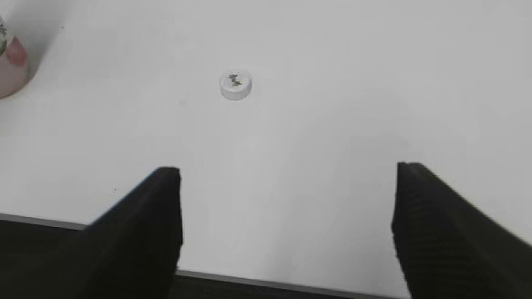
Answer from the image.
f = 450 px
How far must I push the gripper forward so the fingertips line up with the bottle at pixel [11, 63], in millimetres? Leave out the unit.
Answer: 297
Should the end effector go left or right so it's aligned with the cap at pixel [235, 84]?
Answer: left
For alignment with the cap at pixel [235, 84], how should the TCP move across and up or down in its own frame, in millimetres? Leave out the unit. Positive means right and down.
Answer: -46, 86
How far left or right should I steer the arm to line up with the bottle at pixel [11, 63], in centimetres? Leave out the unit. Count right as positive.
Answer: -24.8
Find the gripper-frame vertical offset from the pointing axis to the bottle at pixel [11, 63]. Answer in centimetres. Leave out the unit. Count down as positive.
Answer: 6.2
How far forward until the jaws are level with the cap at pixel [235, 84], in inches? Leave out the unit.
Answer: 11.9
